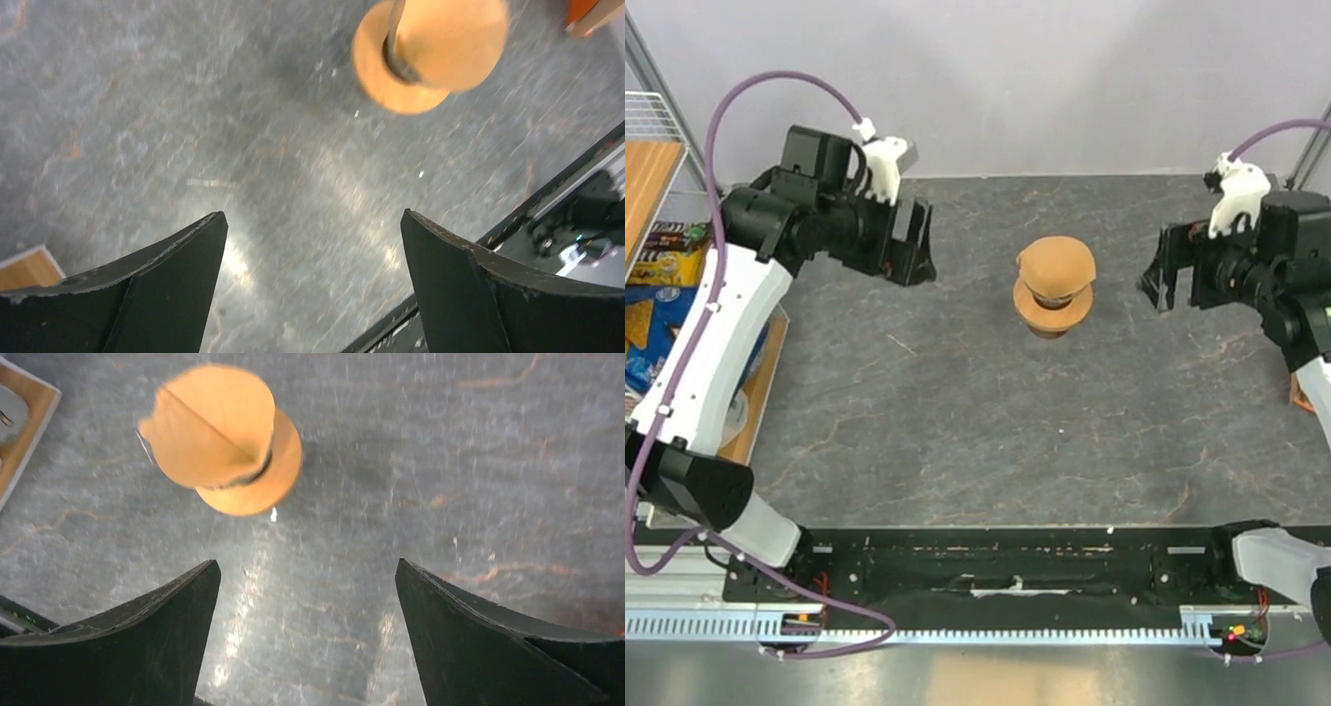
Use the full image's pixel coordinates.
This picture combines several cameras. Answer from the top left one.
Distance from the fingertips to the filter located at (451, 38): 7.7 in.
The along-axis distance from the fingertips to the collar located at (376, 73) works out to 8.0 in.
With respect to the fingers, the collar located at (376, 73) is located on the right.
